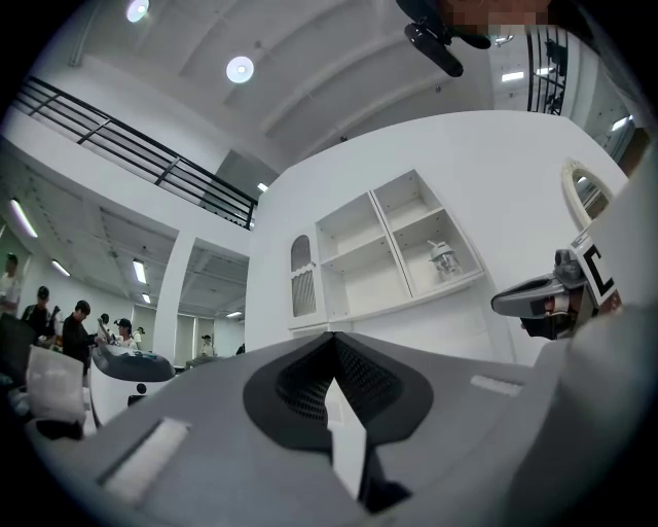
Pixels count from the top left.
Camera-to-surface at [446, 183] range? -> Close to 0.78 m.
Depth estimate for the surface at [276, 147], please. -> I'd say 3.48 m.
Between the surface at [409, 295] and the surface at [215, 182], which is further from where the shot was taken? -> Farther: the surface at [215, 182]
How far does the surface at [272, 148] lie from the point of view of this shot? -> It's roughly 3.34 m from the lens.
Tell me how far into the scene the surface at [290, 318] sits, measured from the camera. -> It's roughly 0.84 m from the lens.
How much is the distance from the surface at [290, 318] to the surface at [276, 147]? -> My estimate is 4.45 m.
